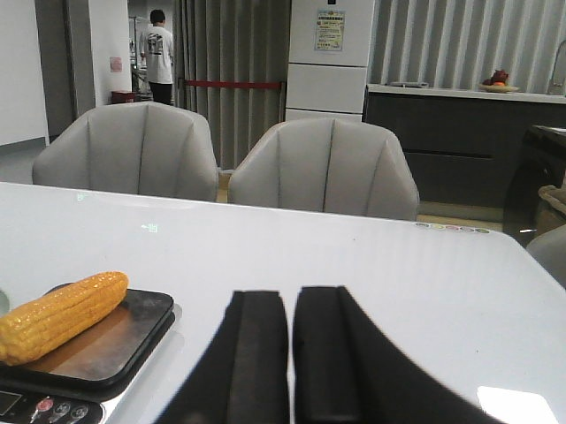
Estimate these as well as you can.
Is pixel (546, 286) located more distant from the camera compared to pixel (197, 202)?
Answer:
No.
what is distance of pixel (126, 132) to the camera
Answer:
Roughly 123.0 centimeters.
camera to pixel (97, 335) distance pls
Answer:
Roughly 39.9 centimeters.
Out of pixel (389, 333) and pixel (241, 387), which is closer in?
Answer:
Pixel (241, 387).
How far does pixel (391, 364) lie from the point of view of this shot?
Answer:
Roughly 8.1 centimeters.
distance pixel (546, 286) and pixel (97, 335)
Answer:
Roughly 59.3 centimeters.
